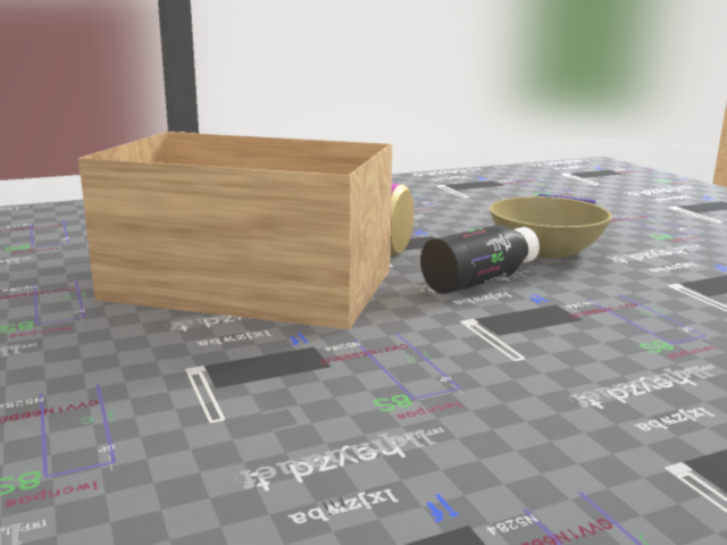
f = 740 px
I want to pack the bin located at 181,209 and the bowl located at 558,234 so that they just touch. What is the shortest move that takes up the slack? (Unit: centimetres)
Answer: 11 cm.
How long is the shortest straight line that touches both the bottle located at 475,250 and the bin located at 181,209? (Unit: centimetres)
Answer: 3 cm.
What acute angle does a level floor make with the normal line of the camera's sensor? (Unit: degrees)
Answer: 20 degrees.
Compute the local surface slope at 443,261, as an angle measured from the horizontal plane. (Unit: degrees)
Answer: 90 degrees.
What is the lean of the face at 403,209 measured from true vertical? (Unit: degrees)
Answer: 0 degrees.
